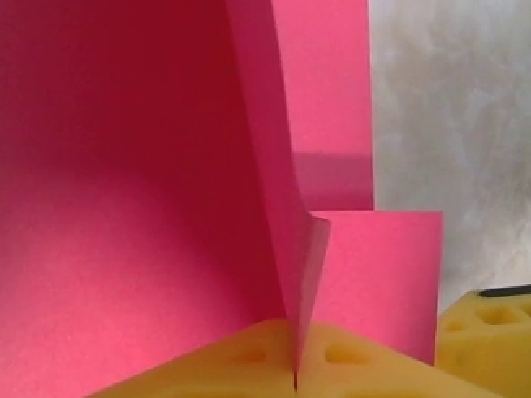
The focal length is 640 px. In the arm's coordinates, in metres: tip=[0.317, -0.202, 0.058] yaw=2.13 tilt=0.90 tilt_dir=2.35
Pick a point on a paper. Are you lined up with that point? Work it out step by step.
Paper: pixel (77, 134)
Where the gripper would land, going straight down: (126, 265)
Offset right in the picture ≈ -0.007 m
Offset up in the picture ≈ 0.027 m
Picture right, in the arm's axes = (cos(yaw), sin(yaw)) = (cos(2.13), sin(2.13)) = (-0.531, 0.848)
Picture up, in the arm's axes = (-sin(yaw), cos(yaw)) = (-0.848, -0.531)
Move = offset right * picture right + offset up * picture up = -0.007 * (-0.531, 0.848) + 0.027 * (-0.848, -0.531) = (-0.019, -0.020) m
Goal = tip + move = (0.317, -0.202) + (-0.019, -0.020) = (0.298, -0.222) m
Distance to move = sqrt((-0.019)^2 + (-0.020)^2) = 0.028 m
Lined up (within 0.02 m)? 0.028 >= 0.02, so no
